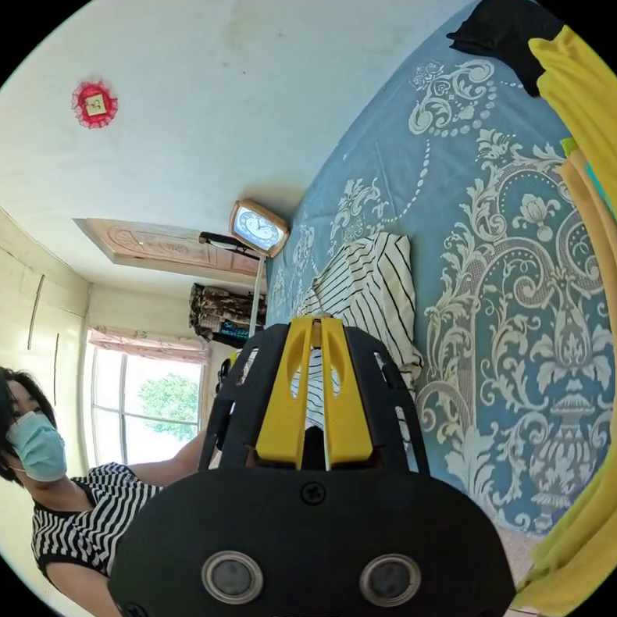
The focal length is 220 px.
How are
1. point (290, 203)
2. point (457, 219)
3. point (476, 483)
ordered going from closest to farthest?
point (476, 483)
point (457, 219)
point (290, 203)

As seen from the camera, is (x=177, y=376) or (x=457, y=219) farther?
(x=177, y=376)

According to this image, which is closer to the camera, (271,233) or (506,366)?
(506,366)

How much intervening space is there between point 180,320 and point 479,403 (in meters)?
4.074

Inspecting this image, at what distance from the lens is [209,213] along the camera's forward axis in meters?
1.423

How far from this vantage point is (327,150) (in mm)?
862

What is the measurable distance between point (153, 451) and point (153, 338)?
2297mm

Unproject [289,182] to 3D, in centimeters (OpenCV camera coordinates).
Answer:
(-10.8, -69.8, 110.5)

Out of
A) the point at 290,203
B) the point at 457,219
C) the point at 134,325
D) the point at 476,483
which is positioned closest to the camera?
the point at 476,483

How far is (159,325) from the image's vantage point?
130.85 inches

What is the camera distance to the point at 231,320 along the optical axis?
9.418 feet

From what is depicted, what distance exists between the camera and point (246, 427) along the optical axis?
6.2cm

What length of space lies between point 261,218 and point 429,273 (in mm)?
1228

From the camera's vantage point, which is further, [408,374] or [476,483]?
[408,374]

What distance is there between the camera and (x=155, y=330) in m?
3.286

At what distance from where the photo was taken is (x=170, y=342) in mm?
3294

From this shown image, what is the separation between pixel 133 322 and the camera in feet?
10.365

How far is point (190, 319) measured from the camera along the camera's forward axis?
290.7 centimetres

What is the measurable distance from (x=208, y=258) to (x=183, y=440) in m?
3.360

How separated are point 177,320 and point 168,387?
4.164 ft

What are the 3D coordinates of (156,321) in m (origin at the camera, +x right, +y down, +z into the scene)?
(-2.673, 0.184, 3.315)

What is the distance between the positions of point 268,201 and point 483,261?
1291 millimetres

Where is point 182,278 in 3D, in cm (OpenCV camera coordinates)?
(-175.3, -43.9, 275.5)
